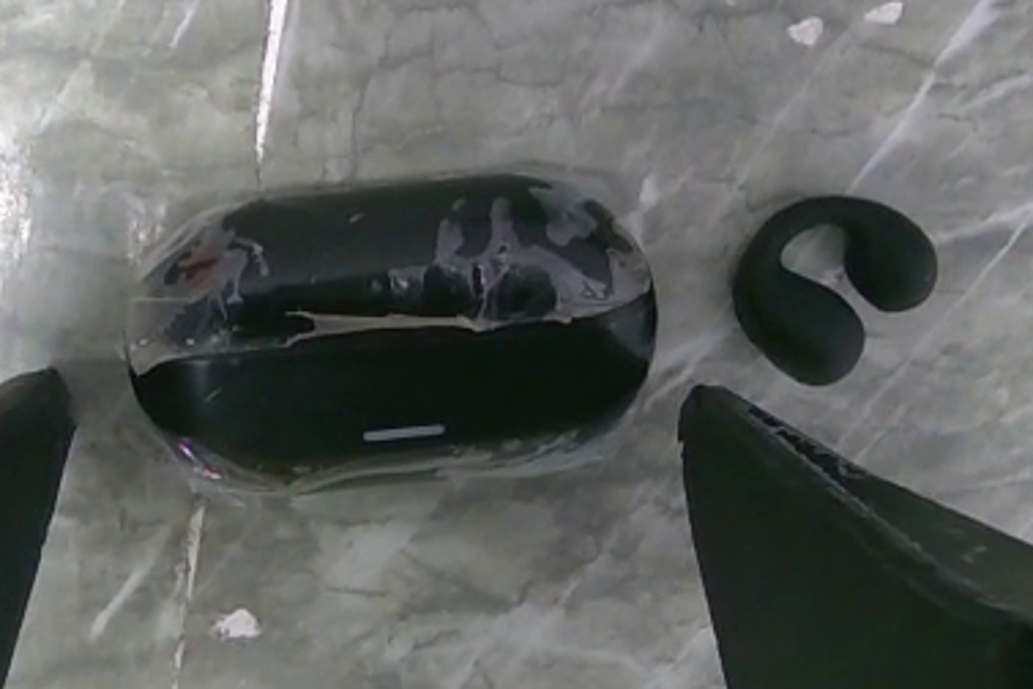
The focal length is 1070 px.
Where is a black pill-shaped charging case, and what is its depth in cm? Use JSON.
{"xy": [337, 334], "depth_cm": 12.6}
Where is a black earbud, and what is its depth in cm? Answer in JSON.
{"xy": [796, 321], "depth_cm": 14.5}
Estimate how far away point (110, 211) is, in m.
0.144
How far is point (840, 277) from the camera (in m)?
0.151
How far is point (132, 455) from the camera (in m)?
0.157
